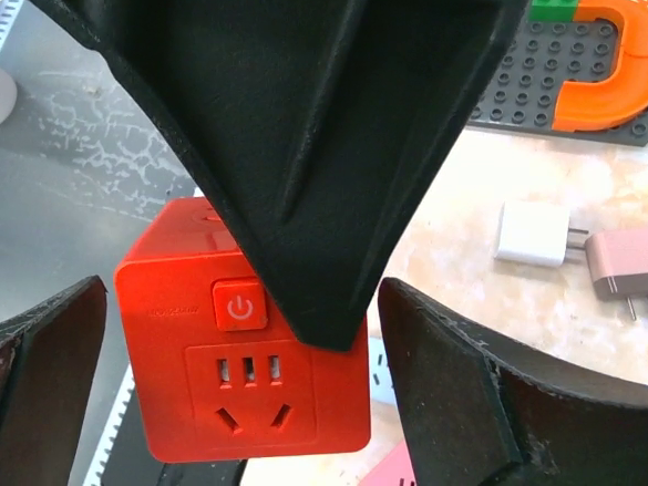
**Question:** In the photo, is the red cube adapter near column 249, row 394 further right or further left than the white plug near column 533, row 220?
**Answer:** left

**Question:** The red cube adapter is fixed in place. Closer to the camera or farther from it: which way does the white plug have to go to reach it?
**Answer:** closer

